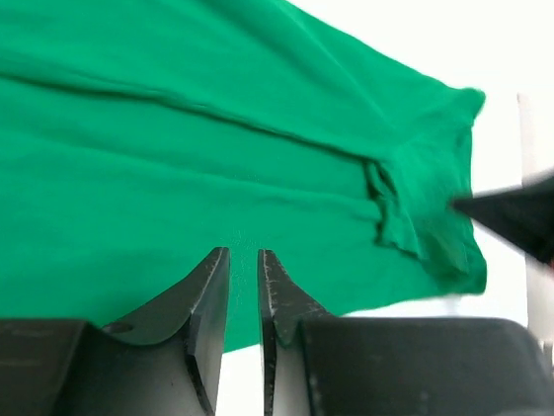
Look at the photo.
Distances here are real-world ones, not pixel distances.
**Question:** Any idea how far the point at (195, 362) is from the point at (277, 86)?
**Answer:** 21.8 cm.

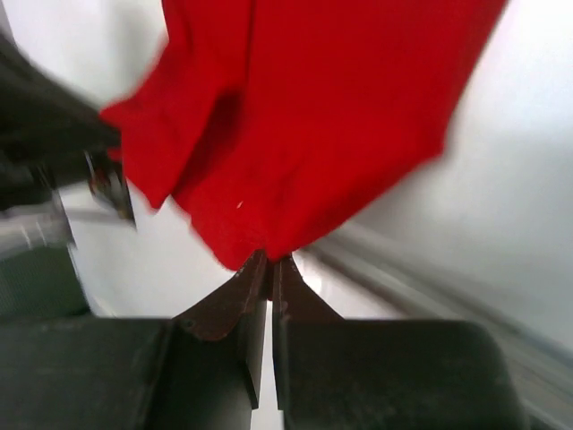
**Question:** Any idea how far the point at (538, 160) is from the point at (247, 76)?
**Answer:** 15.3 cm.

